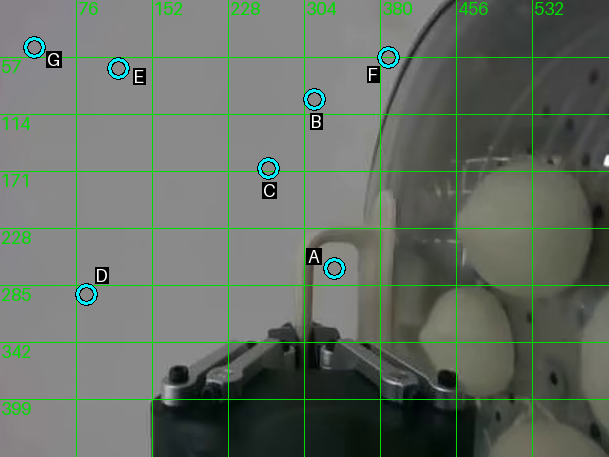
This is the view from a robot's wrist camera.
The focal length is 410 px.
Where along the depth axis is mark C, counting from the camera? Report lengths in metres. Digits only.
0.515
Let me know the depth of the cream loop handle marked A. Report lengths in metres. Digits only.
0.534
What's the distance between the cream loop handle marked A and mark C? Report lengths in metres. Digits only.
0.154
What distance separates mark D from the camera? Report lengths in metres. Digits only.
0.502
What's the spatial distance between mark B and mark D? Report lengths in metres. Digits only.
0.379
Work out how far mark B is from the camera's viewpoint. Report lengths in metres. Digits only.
0.516
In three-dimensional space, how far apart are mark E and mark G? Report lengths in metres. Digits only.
0.108
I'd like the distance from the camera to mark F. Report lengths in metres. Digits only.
0.525
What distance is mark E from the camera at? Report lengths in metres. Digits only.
0.494
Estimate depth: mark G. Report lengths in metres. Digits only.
0.488
